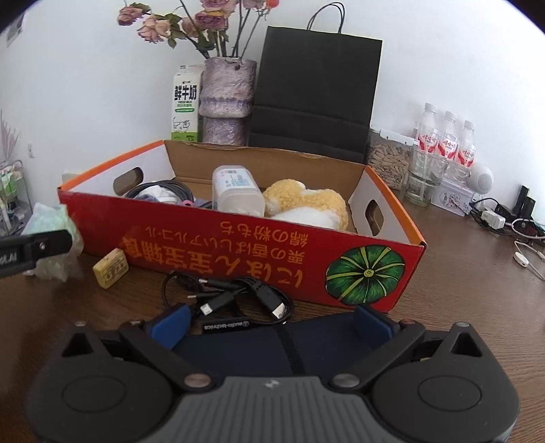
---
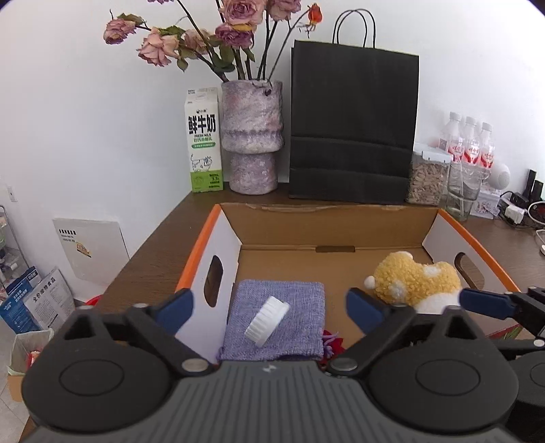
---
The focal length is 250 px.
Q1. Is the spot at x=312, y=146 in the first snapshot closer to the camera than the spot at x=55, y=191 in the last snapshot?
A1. yes

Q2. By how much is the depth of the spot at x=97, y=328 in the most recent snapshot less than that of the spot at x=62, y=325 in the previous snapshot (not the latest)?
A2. 71 mm

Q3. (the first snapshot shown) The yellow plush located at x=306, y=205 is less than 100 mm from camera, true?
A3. no

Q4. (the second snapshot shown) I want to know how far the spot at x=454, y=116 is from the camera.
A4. approx. 455 mm

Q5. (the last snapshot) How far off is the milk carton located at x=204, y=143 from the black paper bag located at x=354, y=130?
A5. approx. 312 mm

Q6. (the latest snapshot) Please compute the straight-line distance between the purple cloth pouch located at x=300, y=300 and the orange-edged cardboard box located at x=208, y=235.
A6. approx. 119 mm

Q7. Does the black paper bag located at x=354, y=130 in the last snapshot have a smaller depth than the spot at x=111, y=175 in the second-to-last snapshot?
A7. no

